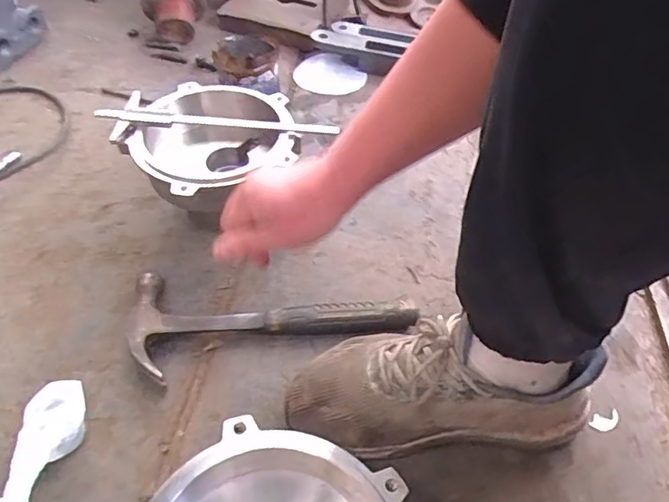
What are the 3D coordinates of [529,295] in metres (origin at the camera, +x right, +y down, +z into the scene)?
(0.124, 0.028, 0.337)

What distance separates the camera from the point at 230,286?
641mm

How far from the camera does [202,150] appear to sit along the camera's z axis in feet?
2.33

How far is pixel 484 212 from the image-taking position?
1.057ft

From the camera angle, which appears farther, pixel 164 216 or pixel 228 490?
pixel 164 216

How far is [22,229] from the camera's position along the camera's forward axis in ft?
2.26

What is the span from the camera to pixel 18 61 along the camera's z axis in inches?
36.27

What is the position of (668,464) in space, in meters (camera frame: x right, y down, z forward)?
(0.342, 0.219, 0.543)

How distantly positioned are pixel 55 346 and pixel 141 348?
0.368 ft

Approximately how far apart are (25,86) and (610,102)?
0.92 metres

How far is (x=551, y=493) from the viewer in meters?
0.51

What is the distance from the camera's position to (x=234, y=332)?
0.59 m

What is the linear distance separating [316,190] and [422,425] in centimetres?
23.5

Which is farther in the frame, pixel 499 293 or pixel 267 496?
pixel 267 496

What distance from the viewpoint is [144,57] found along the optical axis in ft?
3.18

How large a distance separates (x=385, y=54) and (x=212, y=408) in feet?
2.24

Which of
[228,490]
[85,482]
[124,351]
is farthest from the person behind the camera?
[124,351]

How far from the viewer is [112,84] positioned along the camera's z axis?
0.91 meters

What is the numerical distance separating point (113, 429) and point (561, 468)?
0.45 metres

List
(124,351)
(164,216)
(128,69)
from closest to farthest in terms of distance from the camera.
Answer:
(124,351) → (164,216) → (128,69)

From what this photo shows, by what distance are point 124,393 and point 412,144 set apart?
384 millimetres

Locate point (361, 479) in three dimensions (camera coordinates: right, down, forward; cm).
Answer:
(2.1, 17.2, 39.8)

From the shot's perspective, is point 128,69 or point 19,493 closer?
point 19,493
